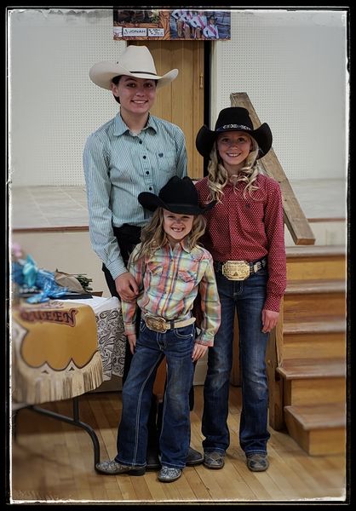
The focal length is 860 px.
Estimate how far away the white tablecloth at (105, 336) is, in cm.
281.4
